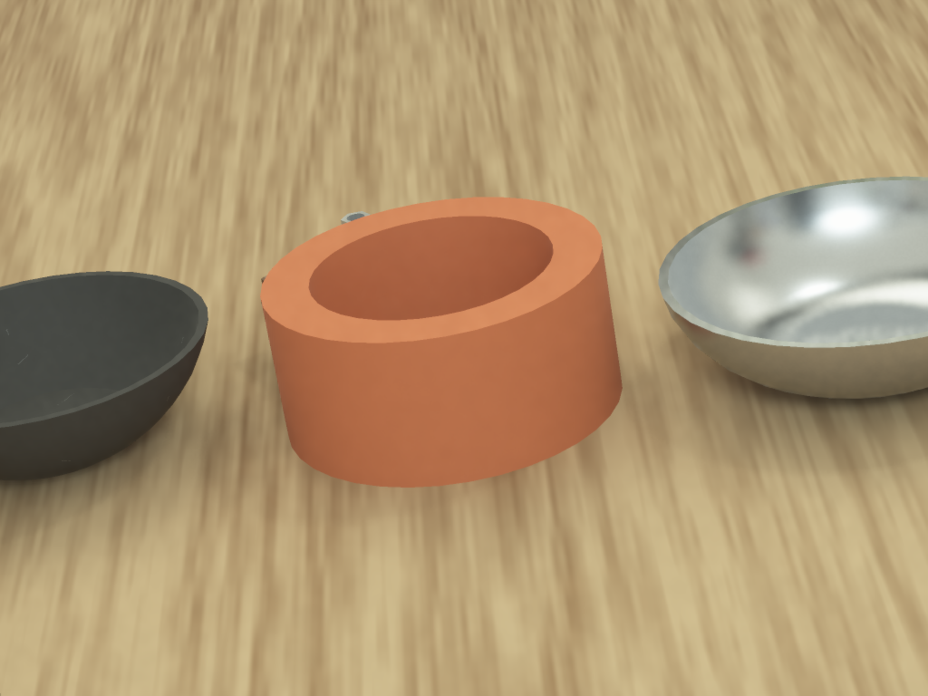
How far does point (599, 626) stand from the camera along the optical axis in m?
0.731

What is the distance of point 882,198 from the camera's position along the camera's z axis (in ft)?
2.916

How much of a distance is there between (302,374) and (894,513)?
0.182 m

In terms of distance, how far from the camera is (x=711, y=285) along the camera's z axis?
0.871 metres

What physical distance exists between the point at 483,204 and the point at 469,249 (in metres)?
0.015

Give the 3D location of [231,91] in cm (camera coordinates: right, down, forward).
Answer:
(-9.9, -10.9, 117.0)

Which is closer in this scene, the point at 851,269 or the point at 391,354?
the point at 391,354

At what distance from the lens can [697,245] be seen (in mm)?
871

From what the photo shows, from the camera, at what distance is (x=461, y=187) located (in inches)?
40.55

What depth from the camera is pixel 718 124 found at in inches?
41.25

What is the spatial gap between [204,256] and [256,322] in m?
0.070

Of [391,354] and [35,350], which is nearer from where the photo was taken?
[391,354]

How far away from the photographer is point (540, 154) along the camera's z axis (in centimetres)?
104.8

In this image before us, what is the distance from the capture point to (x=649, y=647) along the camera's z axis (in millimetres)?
718

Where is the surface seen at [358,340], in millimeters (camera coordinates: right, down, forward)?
(-31, -2, 803)

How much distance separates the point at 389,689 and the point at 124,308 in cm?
23.8

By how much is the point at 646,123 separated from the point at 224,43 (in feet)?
0.824

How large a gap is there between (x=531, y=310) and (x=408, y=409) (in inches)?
1.82

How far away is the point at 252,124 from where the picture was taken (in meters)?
1.128

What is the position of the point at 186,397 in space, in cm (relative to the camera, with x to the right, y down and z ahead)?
(-9.1, 1.6, 90.0)

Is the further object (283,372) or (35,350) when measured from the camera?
(35,350)
